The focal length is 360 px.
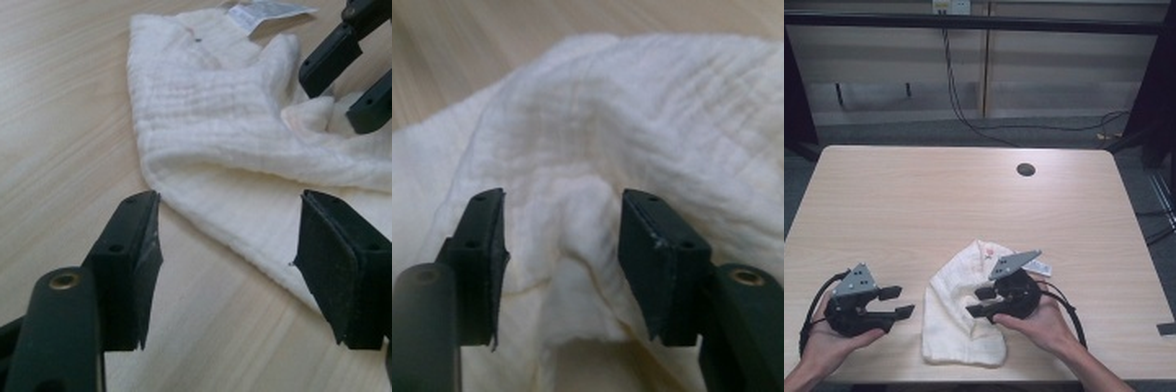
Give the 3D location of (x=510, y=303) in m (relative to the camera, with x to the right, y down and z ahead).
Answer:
(-0.028, 0.039, 0.125)

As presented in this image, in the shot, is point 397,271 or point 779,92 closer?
point 397,271

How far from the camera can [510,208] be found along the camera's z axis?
0.399 ft

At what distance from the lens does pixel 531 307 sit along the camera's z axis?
124 millimetres

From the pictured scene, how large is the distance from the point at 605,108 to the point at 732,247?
5.2 centimetres

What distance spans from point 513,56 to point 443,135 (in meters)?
0.061

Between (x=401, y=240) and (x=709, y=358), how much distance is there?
123 mm

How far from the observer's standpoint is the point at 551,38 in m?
0.195

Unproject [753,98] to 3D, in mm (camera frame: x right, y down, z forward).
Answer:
(67, -40, 158)

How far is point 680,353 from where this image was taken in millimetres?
96

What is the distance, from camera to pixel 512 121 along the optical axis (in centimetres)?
11.7

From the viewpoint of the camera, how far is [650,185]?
10.3 cm

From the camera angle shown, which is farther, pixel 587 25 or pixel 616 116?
pixel 587 25

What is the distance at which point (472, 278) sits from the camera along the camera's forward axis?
0.068 metres

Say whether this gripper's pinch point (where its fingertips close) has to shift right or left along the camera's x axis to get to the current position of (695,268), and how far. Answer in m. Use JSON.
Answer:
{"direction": "right", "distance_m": 0.030}

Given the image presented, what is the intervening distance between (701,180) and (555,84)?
0.178 ft

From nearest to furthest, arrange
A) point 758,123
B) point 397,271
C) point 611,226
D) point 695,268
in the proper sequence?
point 695,268, point 611,226, point 397,271, point 758,123

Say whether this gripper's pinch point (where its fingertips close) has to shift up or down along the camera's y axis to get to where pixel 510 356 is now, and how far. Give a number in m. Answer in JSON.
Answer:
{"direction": "down", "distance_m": 0.048}

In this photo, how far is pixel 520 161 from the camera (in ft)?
0.384

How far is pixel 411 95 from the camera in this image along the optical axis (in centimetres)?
18.3

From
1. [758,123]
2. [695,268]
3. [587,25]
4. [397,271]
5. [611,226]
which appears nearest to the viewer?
[695,268]

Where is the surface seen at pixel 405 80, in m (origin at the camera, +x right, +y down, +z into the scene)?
(-0.104, -0.066, 0.189)

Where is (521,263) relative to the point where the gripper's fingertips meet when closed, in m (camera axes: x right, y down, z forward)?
(-0.014, 0.017, 0.010)

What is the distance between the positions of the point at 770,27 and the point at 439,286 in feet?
0.634

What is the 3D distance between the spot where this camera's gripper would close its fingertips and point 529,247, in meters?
0.018

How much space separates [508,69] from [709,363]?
0.165m
